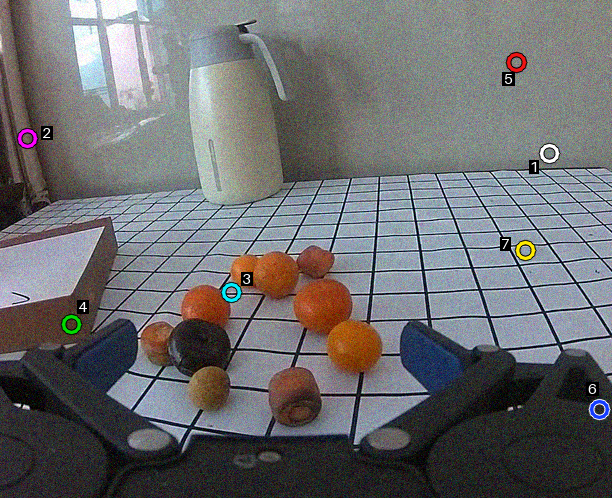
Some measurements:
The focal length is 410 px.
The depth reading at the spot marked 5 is 56.5 centimeters.
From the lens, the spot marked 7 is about 37.4 centimeters away.
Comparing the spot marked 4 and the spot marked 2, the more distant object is the spot marked 2.
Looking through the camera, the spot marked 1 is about 61.2 centimeters away.
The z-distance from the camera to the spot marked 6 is 5.9 centimeters.
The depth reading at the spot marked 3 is 37.2 centimeters.
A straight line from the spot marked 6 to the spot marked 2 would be 104.1 centimeters long.
